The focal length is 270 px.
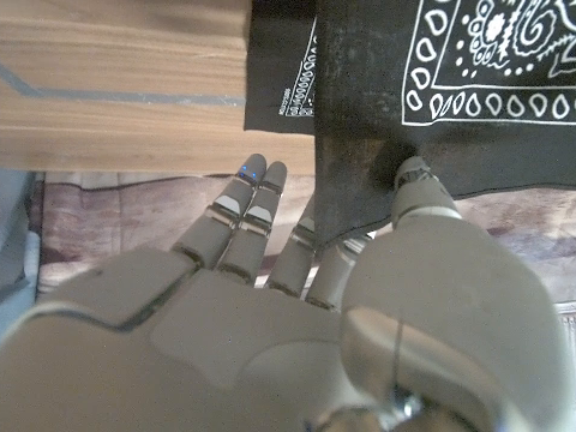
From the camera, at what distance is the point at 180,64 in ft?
0.838

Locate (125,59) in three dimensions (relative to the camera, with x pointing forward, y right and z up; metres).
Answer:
(0.248, -0.146, 0.130)

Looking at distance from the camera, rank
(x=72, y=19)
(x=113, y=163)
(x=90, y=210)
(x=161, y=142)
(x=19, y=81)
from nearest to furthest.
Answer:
1. (x=72, y=19)
2. (x=19, y=81)
3. (x=161, y=142)
4. (x=113, y=163)
5. (x=90, y=210)

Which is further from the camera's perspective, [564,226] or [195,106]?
[564,226]

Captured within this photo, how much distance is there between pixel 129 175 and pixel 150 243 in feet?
0.448

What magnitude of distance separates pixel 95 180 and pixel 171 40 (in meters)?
0.452

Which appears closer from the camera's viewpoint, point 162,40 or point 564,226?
point 162,40

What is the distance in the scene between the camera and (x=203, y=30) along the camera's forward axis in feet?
0.723

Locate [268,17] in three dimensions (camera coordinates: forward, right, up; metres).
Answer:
(0.206, -0.015, 0.138)

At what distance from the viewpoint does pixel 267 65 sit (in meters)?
0.255

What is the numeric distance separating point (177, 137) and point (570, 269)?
84.0 centimetres

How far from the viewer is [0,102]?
30.8 centimetres

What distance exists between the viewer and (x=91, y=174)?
1.831 ft

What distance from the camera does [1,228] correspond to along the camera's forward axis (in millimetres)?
482

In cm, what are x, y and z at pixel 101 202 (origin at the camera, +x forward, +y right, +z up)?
(56.2, -38.5, 2.6)

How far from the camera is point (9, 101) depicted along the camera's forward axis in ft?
1.005

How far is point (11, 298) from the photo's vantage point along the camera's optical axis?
1.475ft

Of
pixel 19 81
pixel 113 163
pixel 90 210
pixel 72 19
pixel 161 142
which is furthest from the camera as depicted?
pixel 90 210

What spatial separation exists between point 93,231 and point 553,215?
3.370 ft

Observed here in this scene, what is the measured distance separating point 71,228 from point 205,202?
254mm

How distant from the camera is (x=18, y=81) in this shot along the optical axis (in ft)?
0.897

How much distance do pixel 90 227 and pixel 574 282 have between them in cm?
103.4
